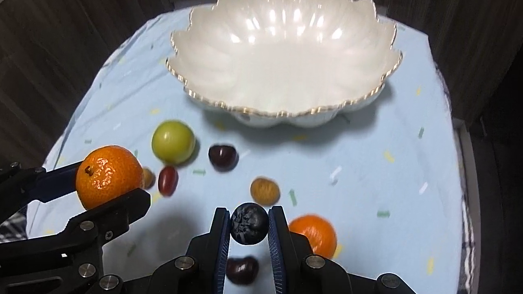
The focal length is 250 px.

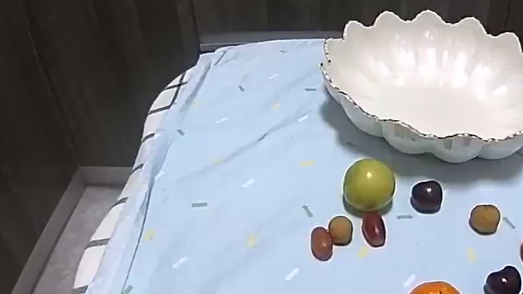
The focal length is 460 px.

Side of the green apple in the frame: right.
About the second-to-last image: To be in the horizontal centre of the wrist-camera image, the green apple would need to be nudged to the right.
